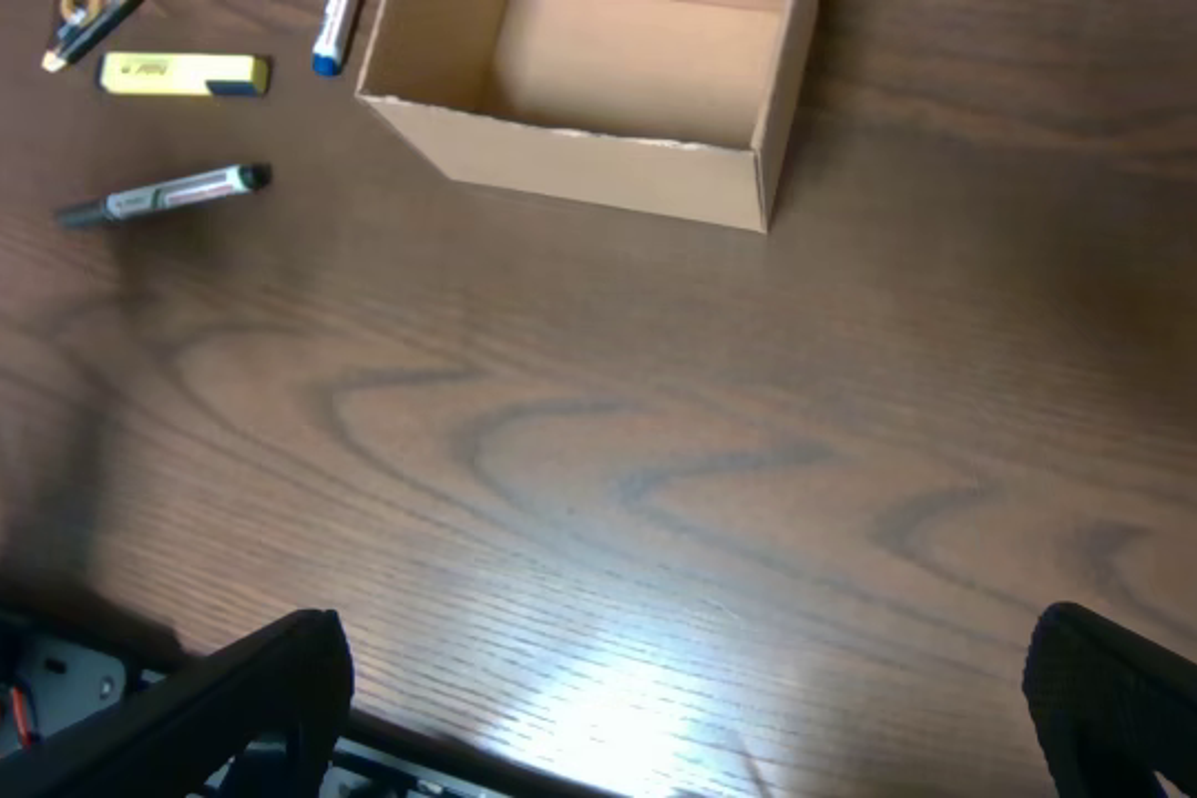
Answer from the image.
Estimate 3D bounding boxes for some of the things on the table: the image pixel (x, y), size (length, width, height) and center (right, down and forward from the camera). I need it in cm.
- black and white pen: [238, 178]; [14.1, 1.8, 1.7]; [-27.2, -12.4, 47.8] cm

